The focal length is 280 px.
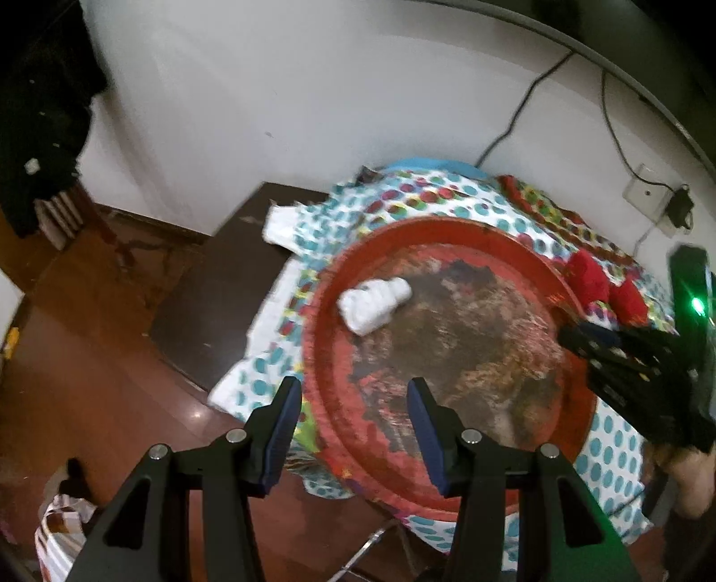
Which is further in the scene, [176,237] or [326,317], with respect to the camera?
[176,237]

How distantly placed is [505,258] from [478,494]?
33.5 centimetres

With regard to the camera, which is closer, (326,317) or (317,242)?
(326,317)

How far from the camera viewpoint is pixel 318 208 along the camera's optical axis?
0.56 m

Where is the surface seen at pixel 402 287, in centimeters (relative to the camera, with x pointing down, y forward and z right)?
(-2.1, 26.7, 4.8)

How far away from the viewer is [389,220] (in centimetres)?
33.3

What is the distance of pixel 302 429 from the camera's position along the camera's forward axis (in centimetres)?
22.7

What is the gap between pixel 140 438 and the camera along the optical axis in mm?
752

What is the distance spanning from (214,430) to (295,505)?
369 mm

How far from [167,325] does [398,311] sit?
426 millimetres

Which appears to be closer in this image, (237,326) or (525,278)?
(525,278)

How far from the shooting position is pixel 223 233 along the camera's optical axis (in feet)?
1.79

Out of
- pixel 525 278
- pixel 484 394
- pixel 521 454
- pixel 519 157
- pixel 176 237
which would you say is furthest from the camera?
pixel 176 237

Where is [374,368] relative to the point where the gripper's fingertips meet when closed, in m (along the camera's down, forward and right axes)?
(0.022, 0.126, 0.021)

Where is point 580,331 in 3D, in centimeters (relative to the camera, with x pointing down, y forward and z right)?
(1.9, 16.9, 18.8)

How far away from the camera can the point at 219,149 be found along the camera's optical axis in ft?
1.96

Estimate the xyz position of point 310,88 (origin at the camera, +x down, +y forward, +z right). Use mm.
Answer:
(-417, 391, -81)

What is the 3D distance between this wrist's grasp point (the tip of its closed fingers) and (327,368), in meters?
0.13

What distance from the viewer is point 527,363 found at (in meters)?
0.26

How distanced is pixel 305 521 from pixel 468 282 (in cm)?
83.3

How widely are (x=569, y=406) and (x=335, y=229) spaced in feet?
1.38

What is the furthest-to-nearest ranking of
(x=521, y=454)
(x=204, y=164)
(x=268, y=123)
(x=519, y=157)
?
(x=204, y=164) > (x=268, y=123) > (x=519, y=157) > (x=521, y=454)

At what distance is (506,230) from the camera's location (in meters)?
0.34

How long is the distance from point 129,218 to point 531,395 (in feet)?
6.52

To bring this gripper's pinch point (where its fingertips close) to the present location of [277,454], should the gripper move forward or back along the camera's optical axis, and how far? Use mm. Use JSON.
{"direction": "back", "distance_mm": 52}

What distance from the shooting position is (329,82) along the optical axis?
1.217 ft

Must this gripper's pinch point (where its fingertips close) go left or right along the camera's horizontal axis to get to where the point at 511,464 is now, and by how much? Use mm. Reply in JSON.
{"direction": "right", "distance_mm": 49}
